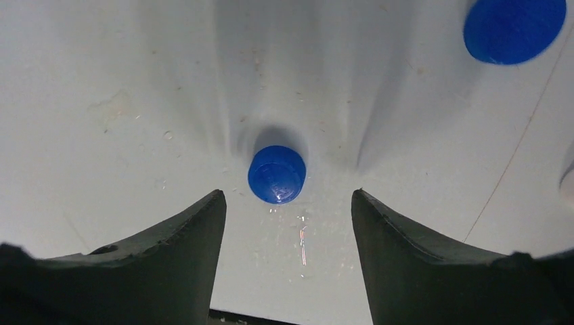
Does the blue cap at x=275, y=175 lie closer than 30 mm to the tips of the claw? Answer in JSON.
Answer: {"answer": true}
